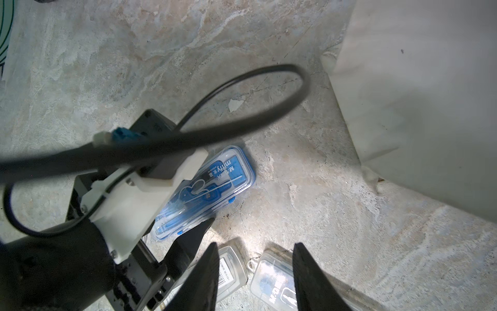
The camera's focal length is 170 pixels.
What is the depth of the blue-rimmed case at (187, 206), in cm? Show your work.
True size ~ 16.5 cm
Edge pixels: (152, 236), (247, 159)
Size in pixels = sqrt((247 - 152)**2 + (236 - 159)**2) = 122 px
Depth = focal length * true size / size in pixels = 170 * 16.5 / 122 = 23.0 cm
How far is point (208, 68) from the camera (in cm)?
22.9
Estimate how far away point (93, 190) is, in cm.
12.5
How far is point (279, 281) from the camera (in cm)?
18.1
